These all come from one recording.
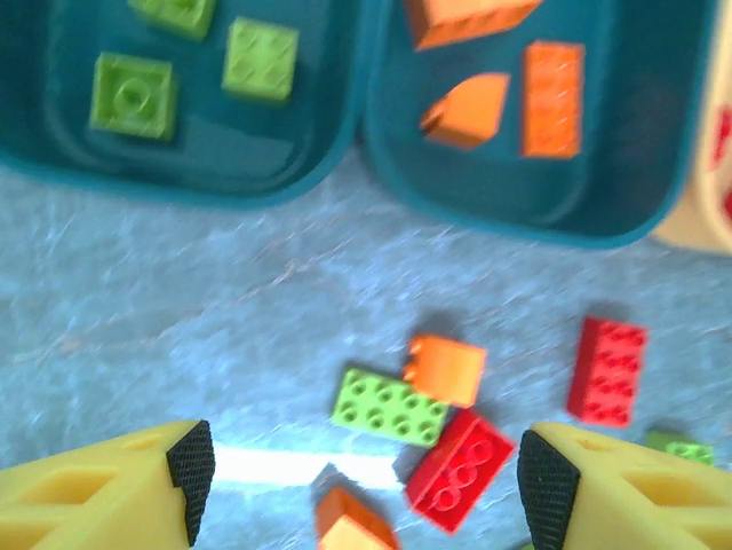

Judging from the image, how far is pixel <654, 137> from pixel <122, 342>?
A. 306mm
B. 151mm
A
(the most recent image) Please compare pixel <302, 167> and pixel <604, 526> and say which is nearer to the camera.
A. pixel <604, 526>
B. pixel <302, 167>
A
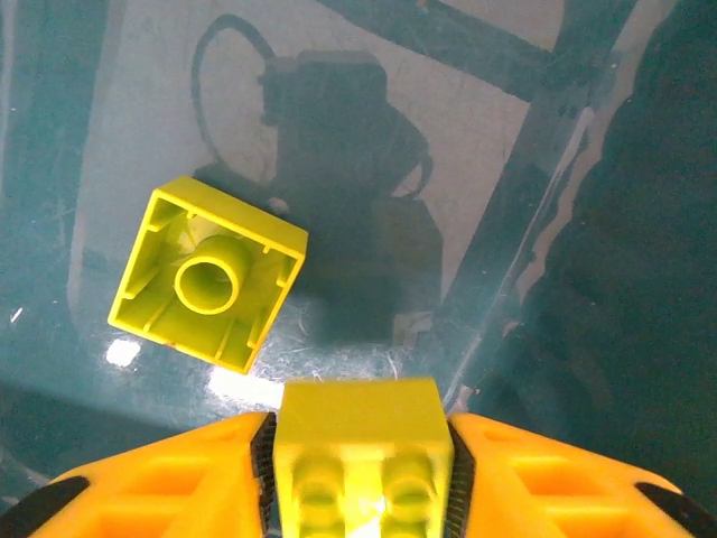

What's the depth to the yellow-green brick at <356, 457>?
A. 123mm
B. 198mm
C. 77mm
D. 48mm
C
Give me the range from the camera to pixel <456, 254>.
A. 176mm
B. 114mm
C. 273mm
B
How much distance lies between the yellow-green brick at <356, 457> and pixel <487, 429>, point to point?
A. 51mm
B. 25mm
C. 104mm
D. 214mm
B
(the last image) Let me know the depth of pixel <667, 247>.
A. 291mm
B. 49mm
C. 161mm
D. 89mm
D
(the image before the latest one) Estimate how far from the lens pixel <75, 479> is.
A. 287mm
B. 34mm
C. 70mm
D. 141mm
C
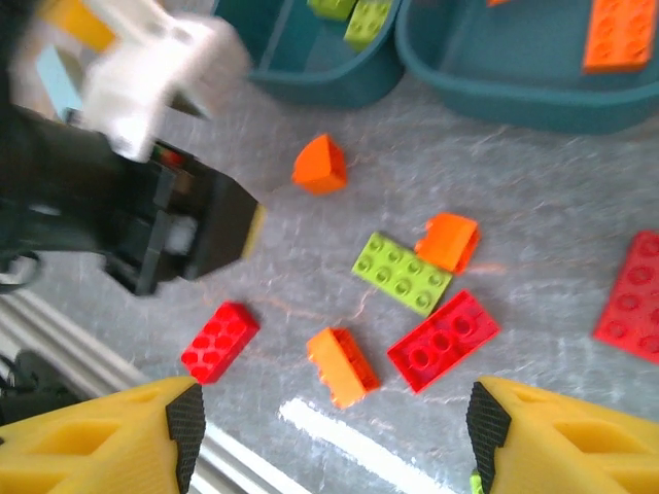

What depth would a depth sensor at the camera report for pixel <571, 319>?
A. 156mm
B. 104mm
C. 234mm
C
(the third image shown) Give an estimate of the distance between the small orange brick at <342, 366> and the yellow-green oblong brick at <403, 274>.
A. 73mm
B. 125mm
A
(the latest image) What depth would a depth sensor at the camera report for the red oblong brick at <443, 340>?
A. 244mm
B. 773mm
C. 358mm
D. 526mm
A
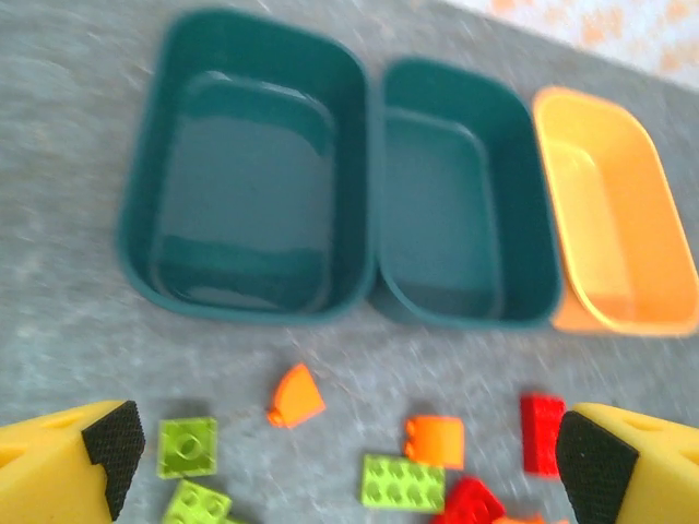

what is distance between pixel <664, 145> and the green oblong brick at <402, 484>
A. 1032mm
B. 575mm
B
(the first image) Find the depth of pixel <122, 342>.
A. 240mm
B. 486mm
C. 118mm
A
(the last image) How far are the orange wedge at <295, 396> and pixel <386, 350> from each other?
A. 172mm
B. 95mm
B
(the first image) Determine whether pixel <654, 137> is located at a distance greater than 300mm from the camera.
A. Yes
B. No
B
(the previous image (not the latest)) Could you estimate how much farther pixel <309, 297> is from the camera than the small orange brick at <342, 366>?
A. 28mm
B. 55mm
B
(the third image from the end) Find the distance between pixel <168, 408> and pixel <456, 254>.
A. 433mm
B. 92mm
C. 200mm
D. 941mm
B
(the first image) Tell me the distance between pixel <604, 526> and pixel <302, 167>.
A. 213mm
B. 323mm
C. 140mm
A
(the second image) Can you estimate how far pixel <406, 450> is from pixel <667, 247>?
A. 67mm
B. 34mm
A
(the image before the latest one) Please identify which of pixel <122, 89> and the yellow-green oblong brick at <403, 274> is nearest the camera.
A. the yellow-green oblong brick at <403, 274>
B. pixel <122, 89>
B
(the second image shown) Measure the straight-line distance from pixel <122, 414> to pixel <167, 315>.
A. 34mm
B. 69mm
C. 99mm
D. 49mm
D
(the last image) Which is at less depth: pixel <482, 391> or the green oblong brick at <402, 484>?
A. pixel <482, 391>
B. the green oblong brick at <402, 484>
B
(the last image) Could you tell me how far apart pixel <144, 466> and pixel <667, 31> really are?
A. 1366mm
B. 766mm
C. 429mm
B
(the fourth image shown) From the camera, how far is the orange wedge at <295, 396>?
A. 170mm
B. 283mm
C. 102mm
B
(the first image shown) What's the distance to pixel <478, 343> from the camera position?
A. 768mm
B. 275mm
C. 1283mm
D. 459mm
B
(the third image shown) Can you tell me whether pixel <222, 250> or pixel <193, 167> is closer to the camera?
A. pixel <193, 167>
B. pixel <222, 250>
A
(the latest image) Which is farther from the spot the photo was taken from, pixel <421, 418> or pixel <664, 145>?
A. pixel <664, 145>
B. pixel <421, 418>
A
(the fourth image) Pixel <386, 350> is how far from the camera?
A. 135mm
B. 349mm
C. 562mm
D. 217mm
B
